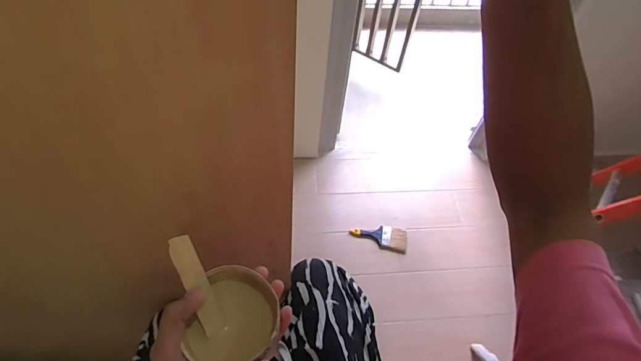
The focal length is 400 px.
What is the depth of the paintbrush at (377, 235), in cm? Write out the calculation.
Opposite edges: (349, 230), (407, 244)
Real size parallel to the image plane: about 25.4 cm
Size in the image = sqrt((407 - 349)^2 + (244 - 230)^2) = 60 px
Depth = focal length * real size / size in the image = 400 * 25.4 / 60 = 169.3 cm
